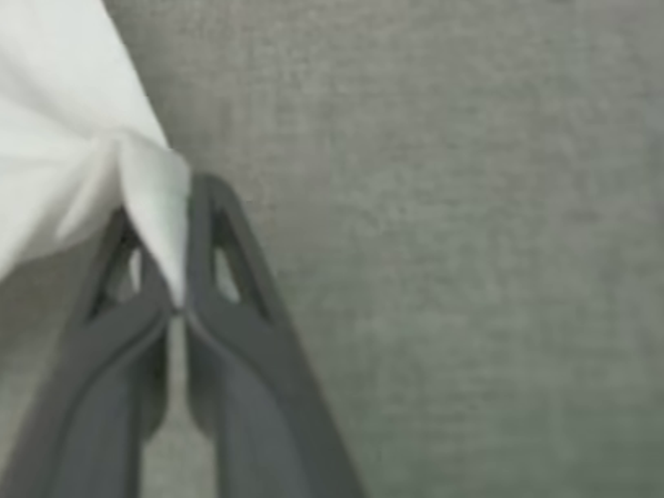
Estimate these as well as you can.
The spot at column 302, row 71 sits 14 cm from the camera.
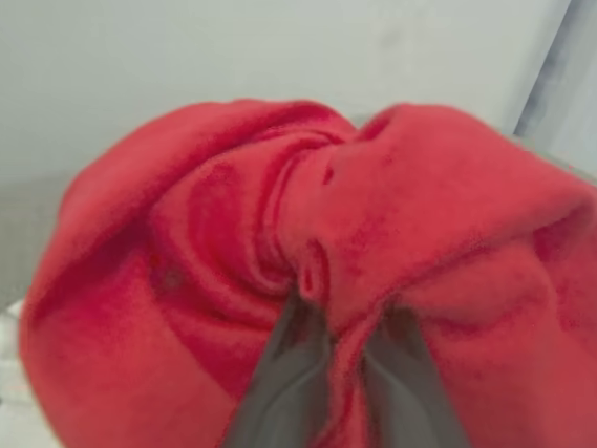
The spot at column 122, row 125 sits 55 cm from the camera.
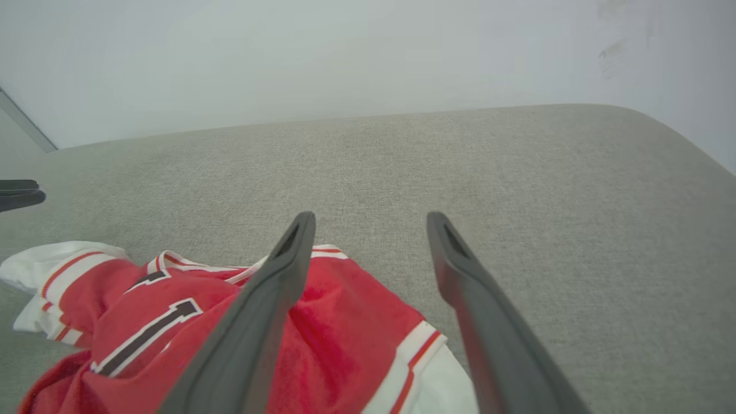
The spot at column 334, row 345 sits 13 cm from the camera.
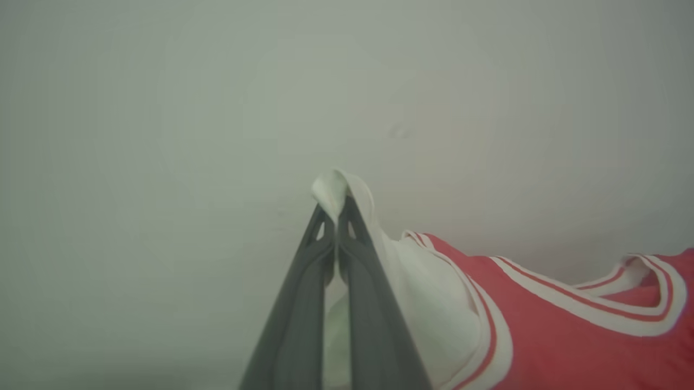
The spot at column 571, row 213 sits 27 cm from the camera.
